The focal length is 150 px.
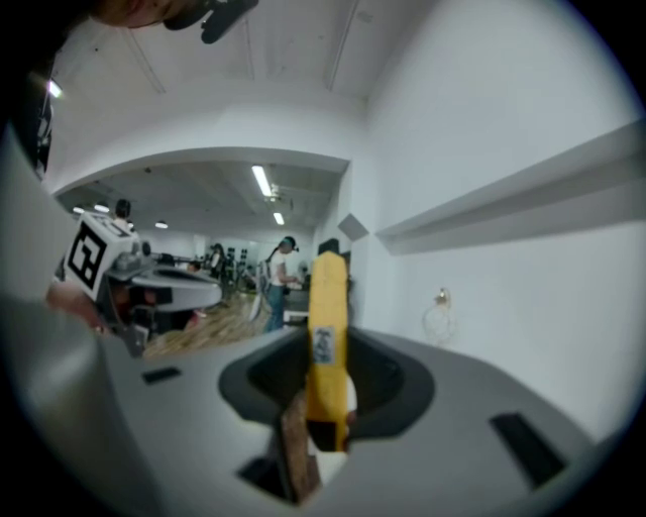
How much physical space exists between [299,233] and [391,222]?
561.6 centimetres

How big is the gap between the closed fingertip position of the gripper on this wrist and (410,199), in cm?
79.2

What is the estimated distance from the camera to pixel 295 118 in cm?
113.1

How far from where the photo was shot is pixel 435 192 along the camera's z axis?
0.52 metres

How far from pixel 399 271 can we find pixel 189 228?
309.45 inches

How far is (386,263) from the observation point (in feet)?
3.50

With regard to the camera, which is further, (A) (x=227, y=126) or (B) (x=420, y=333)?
(A) (x=227, y=126)

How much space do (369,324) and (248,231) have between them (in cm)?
609.8

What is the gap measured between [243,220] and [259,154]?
5.44m

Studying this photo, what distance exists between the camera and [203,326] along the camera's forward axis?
2.09 meters

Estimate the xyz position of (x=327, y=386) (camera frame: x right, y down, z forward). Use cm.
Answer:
(0.1, 9.7, 9.1)

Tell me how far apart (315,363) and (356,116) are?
6.425 feet

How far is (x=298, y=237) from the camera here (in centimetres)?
620.5

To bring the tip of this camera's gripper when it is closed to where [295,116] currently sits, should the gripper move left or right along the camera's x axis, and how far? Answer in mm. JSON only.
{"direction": "left", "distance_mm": 284}

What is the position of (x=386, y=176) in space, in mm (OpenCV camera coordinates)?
(413, -538, 933)

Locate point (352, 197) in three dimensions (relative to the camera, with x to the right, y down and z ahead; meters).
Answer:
(0.197, -0.419, 1.061)

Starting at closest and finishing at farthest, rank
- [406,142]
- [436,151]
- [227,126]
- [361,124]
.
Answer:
[436,151], [406,142], [227,126], [361,124]

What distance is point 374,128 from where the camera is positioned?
1.10 m

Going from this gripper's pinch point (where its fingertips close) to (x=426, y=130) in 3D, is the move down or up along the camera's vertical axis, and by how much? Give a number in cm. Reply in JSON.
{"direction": "up", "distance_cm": 65.4}

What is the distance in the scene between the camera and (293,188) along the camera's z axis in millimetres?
3085

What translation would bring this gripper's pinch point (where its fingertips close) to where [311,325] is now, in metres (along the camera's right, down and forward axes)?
(-0.004, -0.001, -0.002)

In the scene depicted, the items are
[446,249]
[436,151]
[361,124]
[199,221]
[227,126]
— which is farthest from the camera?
[199,221]

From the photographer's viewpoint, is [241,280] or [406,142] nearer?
[406,142]

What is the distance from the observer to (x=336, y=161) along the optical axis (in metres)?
1.22

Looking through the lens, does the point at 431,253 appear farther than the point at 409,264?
No

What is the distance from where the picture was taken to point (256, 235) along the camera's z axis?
586.3 centimetres

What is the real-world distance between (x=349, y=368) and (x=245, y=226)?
6.71 meters
